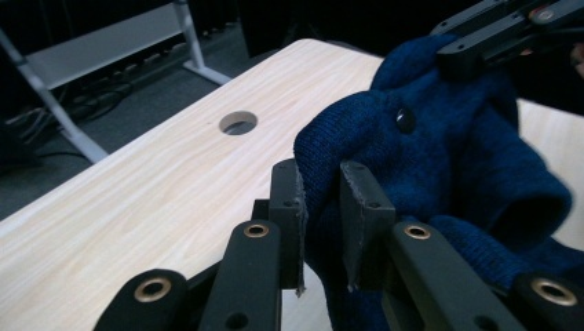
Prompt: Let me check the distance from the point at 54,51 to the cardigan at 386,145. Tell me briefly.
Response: Roughly 173.2 cm.

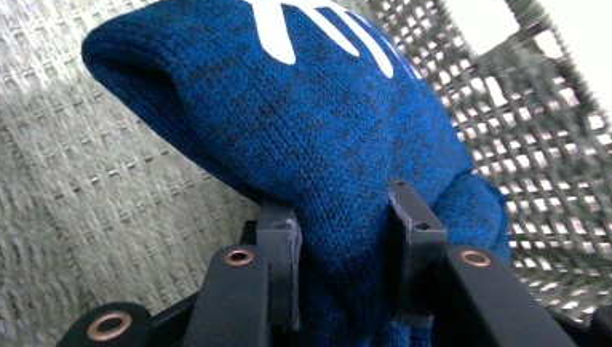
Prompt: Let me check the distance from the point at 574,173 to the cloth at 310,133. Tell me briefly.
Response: Roughly 17.0 cm.

